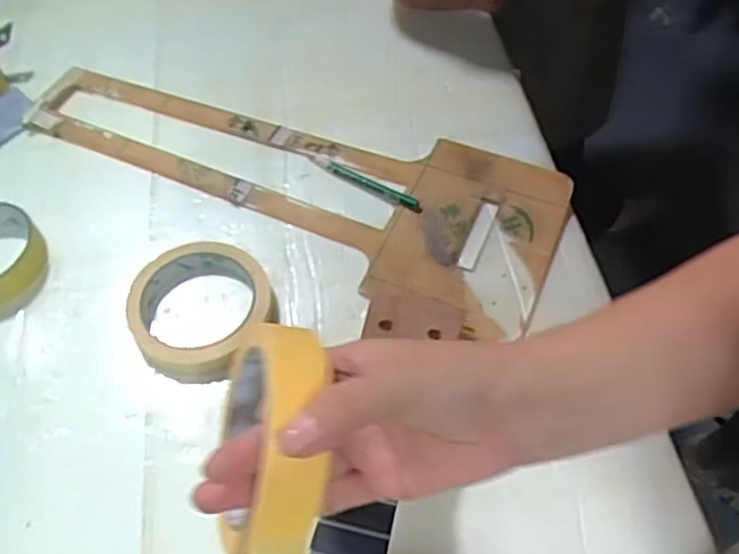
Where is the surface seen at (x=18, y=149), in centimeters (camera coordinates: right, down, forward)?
(-29.8, -10.8, 58.2)

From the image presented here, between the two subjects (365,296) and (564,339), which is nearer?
(564,339)

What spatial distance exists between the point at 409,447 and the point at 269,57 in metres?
0.454

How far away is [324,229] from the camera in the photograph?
0.530 meters

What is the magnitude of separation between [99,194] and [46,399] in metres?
0.178

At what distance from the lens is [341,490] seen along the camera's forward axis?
0.978 feet

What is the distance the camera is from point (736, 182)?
56.68 inches

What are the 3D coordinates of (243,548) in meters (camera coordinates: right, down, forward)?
(-0.053, 0.113, 0.287)

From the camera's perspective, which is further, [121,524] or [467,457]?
[121,524]

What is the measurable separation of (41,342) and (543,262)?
36.2 cm

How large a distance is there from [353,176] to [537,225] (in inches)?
5.98

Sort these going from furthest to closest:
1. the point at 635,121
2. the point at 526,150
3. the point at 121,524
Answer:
the point at 635,121
the point at 526,150
the point at 121,524

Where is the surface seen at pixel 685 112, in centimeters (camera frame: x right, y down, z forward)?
(67.9, -35.3, 147.4)

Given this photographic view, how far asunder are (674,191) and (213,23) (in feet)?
3.444

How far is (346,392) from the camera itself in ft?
0.870

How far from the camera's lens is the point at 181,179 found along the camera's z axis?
22.06 inches

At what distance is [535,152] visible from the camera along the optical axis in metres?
0.579

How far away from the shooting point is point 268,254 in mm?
517

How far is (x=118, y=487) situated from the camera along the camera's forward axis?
418mm

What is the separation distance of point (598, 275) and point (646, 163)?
39.97 inches

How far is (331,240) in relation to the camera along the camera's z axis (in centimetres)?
52.4

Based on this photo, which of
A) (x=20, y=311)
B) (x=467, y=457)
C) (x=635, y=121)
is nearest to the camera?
(x=467, y=457)

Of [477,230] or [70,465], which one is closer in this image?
[70,465]
